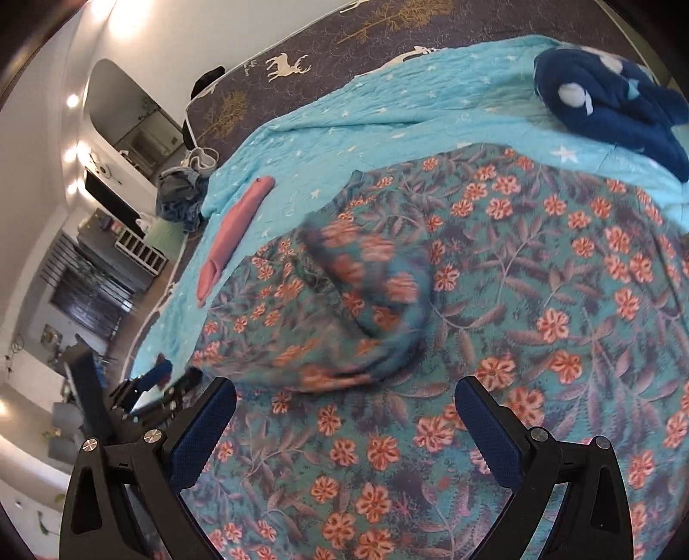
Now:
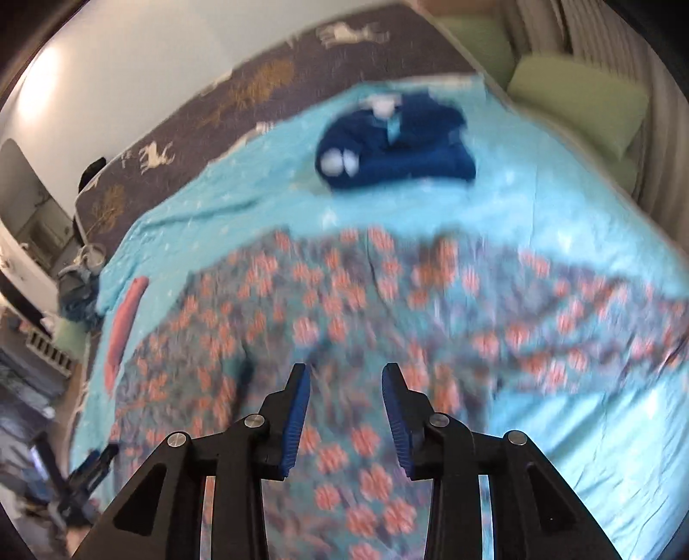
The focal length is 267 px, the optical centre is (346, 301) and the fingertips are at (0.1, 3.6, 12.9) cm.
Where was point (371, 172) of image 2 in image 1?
[606, 125]
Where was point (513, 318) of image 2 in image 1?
out of view
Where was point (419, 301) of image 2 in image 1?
out of view
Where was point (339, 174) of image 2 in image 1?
[579, 107]
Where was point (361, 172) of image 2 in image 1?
[594, 119]
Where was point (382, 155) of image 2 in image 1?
[614, 111]
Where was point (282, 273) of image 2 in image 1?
[527, 199]
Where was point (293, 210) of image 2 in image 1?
[510, 132]
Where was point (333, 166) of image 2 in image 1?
[574, 96]
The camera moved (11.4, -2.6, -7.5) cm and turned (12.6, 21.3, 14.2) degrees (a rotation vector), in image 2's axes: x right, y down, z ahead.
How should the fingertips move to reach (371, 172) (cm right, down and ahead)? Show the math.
In image 1: (606, 125)
Lens distortion: too large to triangulate
Depth: about 29.3 cm
Right of the camera: about 3.0 cm
Down from the camera: about -15.5 cm
From the fingertips = (right, down, depth) - fingertips = (3.0, -15.5, 29.3) - (0.1, 3.6, 12.9) = (2.9, -19.1, 16.4) cm
Between the fingers? no
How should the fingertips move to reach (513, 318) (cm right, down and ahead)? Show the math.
In image 1: out of view, so can't triangulate
Depth: about 15.5 cm
Right of the camera: about 11.4 cm
Down from the camera: about 1.2 cm
From the fingertips = (right, down, depth) - fingertips = (11.4, 1.2, 15.5) - (0.1, 3.6, 12.9) = (11.3, -2.4, 2.6) cm
Between the fingers? no
